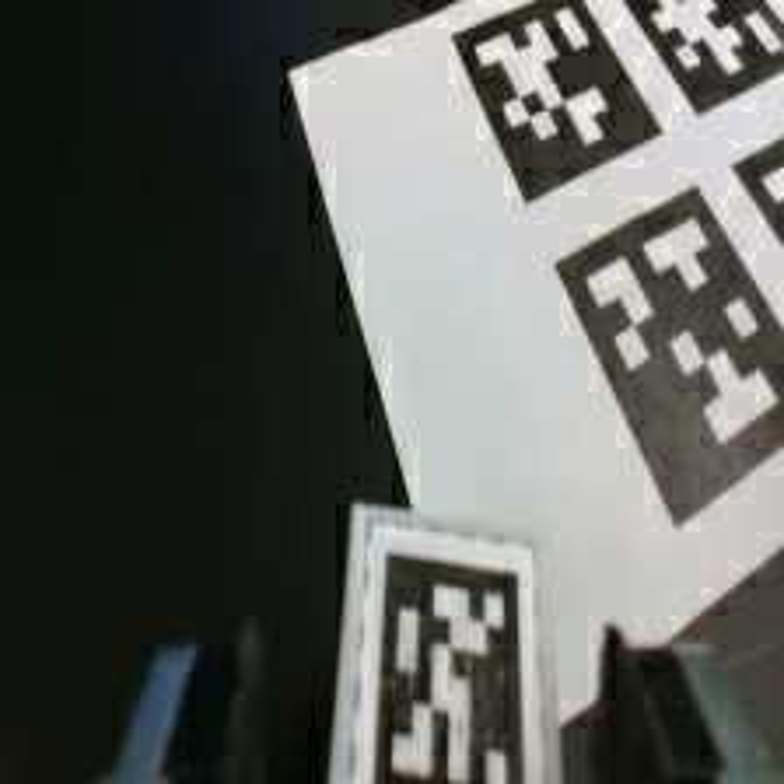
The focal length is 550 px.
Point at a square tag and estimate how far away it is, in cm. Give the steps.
Position in the image: (558, 103)
Opposite edges: (493, 118), (615, 57)
Span in the image = √((615 - 493)² + (118 - 57)²) = 136 px
True span ≈ 4.4 cm
Distance = focal length × true span / span in the image = 550 × 4.4 / 136 = 17.8 cm
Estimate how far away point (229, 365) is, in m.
0.13
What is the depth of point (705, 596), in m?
0.11
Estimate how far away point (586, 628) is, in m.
0.11
